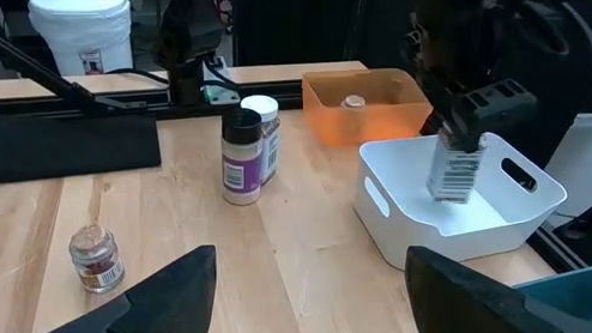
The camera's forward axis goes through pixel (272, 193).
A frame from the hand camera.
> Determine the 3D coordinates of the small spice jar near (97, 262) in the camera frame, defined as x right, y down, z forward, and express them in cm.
(-15.9, 6.2, 34.7)
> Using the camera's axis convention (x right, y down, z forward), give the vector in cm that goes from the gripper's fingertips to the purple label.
(-5.0, -4.2, 34.1)
